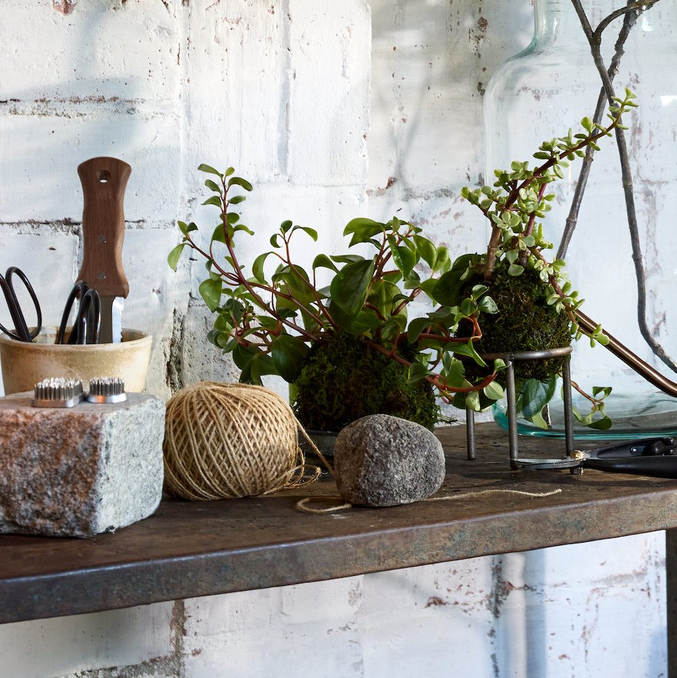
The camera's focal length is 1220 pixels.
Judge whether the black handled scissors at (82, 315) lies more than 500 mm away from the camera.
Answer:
yes
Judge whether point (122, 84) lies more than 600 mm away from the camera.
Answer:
yes
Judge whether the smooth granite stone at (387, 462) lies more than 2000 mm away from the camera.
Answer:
no
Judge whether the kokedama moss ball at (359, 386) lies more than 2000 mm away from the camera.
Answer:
no
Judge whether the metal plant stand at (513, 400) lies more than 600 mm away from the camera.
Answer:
yes
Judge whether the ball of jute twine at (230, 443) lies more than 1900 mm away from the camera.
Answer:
no
